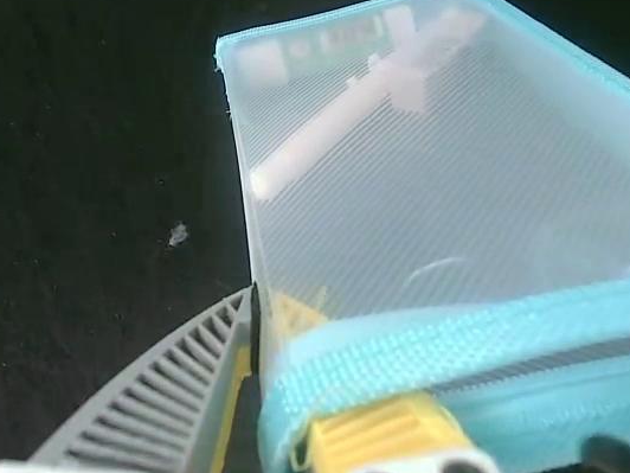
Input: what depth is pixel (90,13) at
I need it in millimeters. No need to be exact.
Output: approximately 264 mm
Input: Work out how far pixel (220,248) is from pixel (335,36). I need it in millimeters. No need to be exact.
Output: approximately 118 mm
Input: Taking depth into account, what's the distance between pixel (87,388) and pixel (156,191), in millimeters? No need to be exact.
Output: approximately 112 mm
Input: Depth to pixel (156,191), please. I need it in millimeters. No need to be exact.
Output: approximately 274 mm
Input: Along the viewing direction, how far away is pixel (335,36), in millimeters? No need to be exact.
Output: approximately 242 mm
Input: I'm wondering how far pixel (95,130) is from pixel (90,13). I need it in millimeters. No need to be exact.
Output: approximately 57 mm
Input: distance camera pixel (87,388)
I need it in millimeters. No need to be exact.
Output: approximately 290 mm
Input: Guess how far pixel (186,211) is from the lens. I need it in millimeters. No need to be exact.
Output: approximately 275 mm
